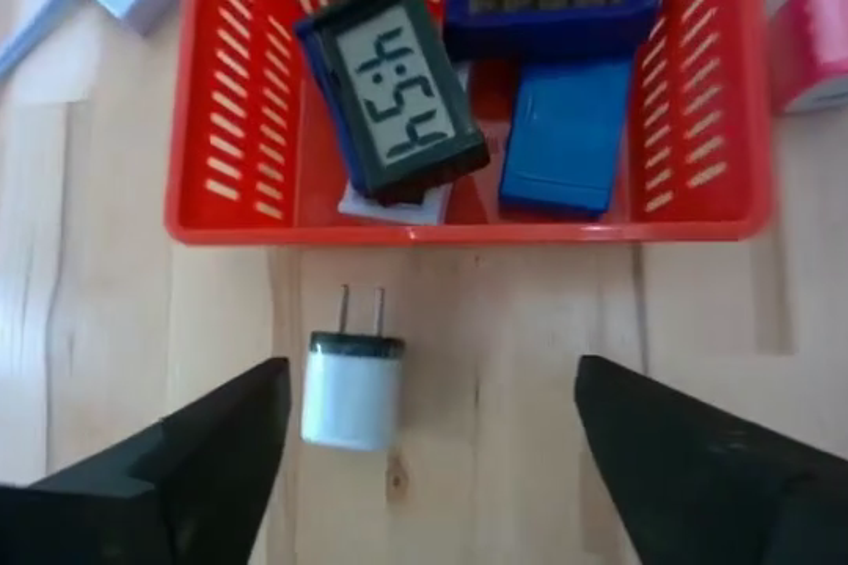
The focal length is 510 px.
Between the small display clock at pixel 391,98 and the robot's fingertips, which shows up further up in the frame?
In the frame, the small display clock at pixel 391,98 appears further up.
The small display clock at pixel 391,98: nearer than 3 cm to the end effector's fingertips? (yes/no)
no
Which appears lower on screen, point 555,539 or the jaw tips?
In the picture, point 555,539 appears lower than the jaw tips.
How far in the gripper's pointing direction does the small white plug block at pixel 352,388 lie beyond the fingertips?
3.6 cm.
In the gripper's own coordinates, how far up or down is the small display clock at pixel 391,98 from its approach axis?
It's 5.7 cm up.
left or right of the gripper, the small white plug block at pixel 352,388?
Left, no doubt.
